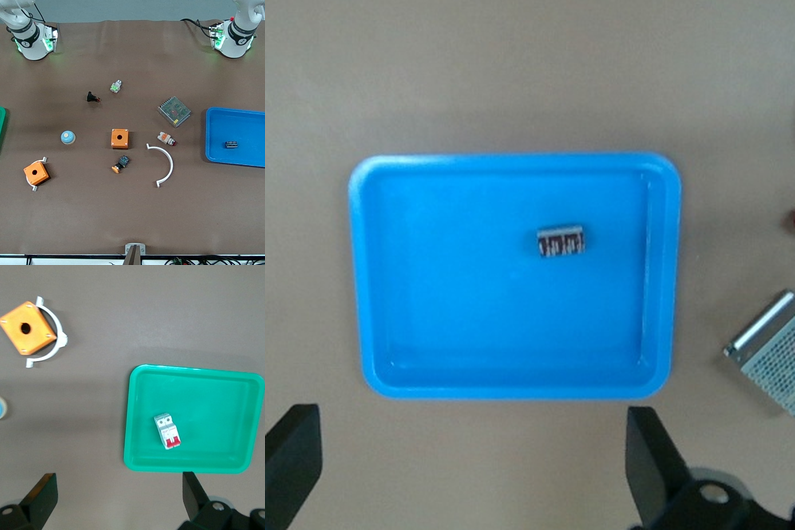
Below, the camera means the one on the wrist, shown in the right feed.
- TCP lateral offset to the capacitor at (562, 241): 6.8 cm right.
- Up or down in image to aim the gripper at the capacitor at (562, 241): Up.
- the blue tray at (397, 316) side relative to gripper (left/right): Left.
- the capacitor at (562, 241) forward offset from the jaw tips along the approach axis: 37.5 cm.
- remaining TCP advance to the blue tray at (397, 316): 40.8 cm.
